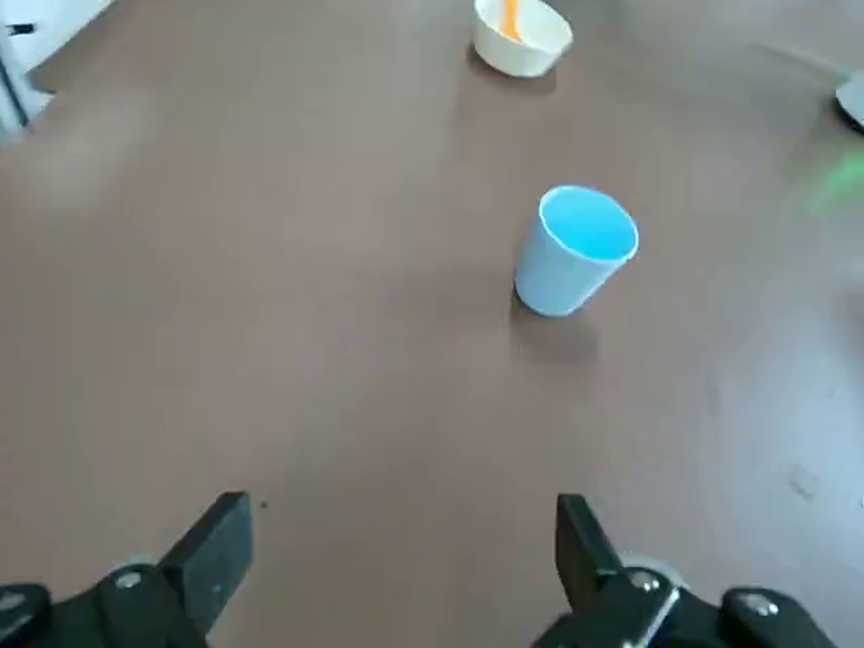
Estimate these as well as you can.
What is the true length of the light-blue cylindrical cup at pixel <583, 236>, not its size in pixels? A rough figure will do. 0.10 m
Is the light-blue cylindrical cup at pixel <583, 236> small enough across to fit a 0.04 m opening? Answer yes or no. no
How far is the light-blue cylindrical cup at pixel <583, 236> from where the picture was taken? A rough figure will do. 0.42 m
